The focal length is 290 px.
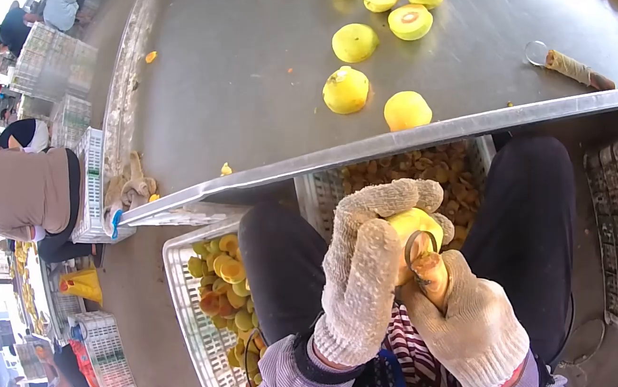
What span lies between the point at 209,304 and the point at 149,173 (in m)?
0.394

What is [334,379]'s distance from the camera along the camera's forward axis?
21.7 cm

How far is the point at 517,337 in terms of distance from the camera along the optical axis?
0.162m

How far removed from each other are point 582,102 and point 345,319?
33.9 centimetres

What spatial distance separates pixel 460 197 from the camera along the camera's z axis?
61.6 cm

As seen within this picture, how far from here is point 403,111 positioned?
0.324 meters

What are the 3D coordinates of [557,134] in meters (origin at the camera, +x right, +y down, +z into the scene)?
(0.642, -0.153, 0.541)

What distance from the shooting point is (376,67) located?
1.228ft

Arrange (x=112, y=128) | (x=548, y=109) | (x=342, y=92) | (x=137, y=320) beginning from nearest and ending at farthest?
(x=548, y=109) < (x=342, y=92) < (x=112, y=128) < (x=137, y=320)

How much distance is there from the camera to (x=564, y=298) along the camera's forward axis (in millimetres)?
218

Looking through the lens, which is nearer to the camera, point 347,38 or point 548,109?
point 548,109

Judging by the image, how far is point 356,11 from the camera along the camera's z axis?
400mm

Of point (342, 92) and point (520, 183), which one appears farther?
point (342, 92)

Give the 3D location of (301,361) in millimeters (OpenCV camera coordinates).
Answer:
(-12, 146, 224)

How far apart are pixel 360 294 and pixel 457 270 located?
7.5 centimetres

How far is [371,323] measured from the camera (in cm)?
17.3

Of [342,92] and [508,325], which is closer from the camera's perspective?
[508,325]

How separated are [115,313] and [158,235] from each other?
0.775 meters

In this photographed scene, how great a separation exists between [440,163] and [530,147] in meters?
0.417

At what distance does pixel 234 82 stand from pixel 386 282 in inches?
17.48

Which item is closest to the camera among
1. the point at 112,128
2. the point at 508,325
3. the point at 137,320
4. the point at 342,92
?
the point at 508,325

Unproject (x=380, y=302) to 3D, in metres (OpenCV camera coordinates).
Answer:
(0.042, 0.068, 0.168)

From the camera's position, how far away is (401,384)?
9.64 inches
